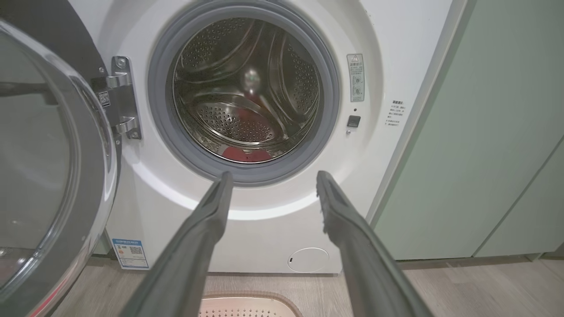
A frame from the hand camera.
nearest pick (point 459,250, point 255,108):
point 255,108
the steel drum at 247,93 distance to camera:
39.1 centimetres
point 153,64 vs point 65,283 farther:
point 153,64
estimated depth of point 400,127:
40.2 centimetres
